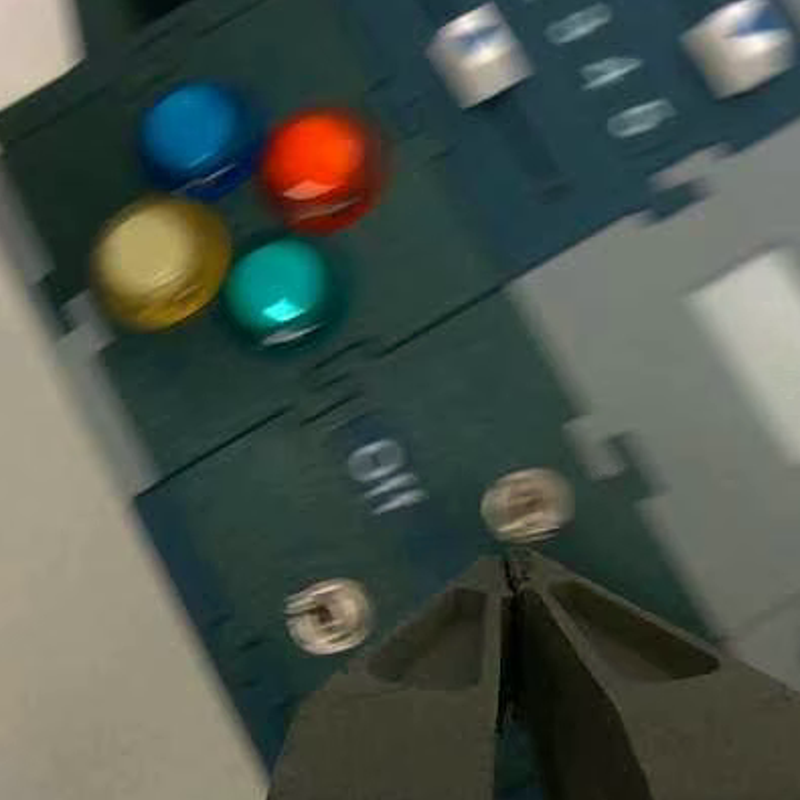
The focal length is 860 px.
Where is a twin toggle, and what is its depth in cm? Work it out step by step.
Position in the image: (527, 507)
Opposite edges: (481, 506), (574, 506)
Span in pixels = 574 - 481 = 93 px
Real span ≈ 2.2 cm
Distance = focal length × real span / span in pixels = 860 × 2.2 / 93 = 20.3 cm
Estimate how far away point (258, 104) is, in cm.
22.3
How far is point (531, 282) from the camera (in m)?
0.213
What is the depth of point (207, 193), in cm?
21.9
